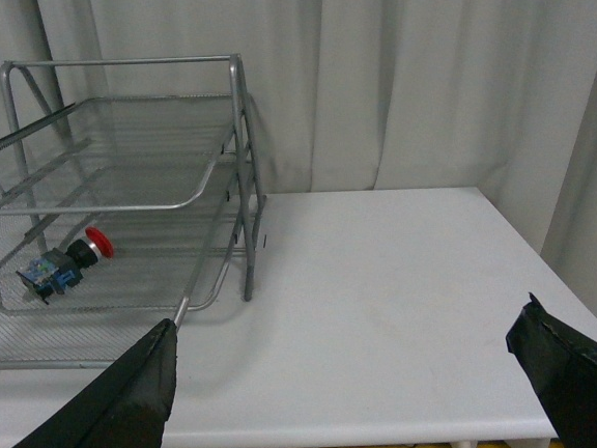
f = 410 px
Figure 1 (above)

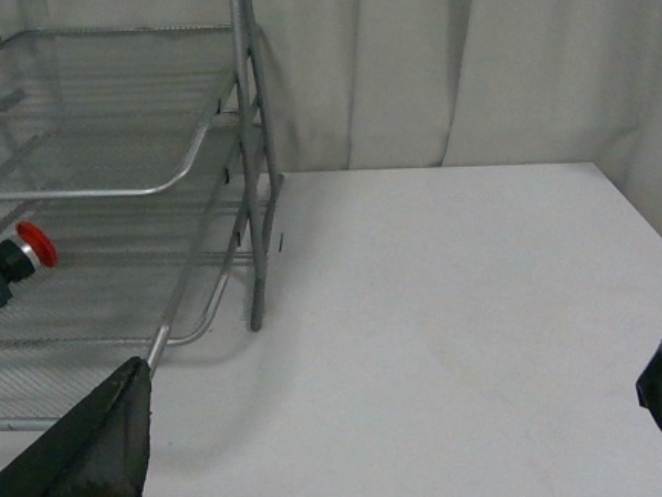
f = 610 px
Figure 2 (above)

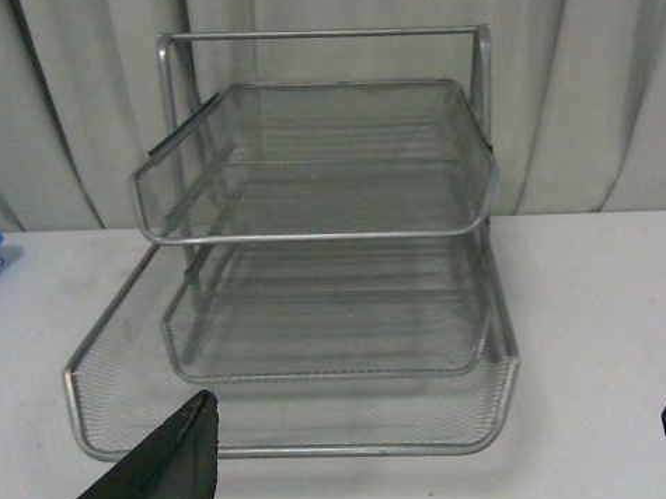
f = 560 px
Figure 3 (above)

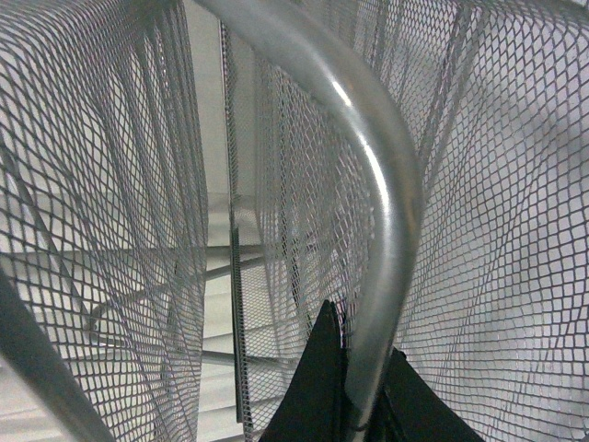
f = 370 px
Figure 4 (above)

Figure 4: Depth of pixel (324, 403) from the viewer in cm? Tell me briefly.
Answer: About 6.4 cm.
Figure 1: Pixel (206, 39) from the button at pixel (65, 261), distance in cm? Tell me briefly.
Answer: Best guess: 37.7 cm.
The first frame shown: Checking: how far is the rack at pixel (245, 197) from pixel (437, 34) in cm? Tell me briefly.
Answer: Just about 37.0 cm.
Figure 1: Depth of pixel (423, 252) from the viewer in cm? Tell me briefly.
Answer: About 58.4 cm from the camera.
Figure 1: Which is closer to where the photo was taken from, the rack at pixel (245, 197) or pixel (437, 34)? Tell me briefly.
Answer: The rack at pixel (245, 197) sits closer.
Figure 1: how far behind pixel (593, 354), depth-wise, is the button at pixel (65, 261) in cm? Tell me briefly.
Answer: Something like 30.1 cm.
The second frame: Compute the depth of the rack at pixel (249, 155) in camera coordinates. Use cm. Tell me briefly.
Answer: 49.5 cm or so.
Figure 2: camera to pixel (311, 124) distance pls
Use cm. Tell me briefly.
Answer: I'd estimate 70.1 cm.
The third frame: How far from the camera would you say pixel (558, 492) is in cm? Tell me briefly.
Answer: Depth: 36.4 cm.
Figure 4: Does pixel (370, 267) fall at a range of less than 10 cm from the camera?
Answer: Yep
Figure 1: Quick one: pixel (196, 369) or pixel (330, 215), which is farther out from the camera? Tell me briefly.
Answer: Pixel (330, 215) is more distant.
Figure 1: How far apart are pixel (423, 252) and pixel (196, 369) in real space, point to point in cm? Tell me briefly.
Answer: Just about 34.4 cm.
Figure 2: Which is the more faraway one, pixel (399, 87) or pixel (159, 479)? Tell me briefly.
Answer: I'd go with pixel (399, 87).
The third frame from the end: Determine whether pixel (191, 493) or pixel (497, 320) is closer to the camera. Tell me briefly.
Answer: That would be pixel (191, 493).
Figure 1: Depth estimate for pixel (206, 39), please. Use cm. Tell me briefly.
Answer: Pixel (206, 39) sits about 59.2 cm away.
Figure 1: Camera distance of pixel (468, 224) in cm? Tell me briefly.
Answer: 64.4 cm from the camera.
